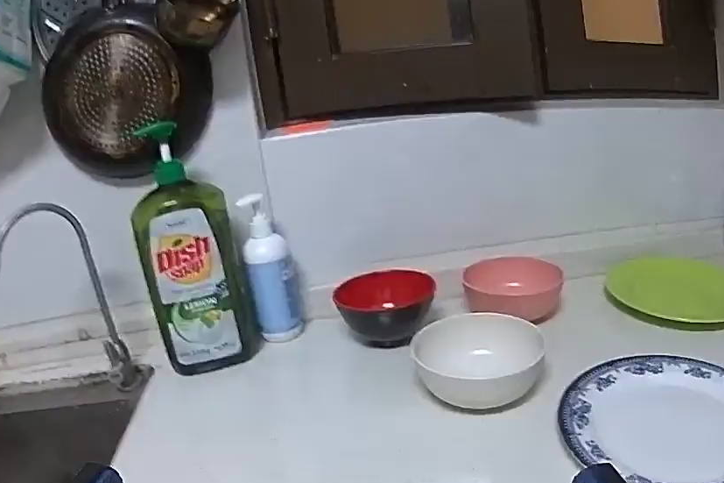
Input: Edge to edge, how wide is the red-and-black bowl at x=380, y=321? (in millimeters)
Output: approx. 102 millimeters
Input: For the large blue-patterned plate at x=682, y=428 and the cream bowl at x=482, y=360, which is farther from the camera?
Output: the cream bowl
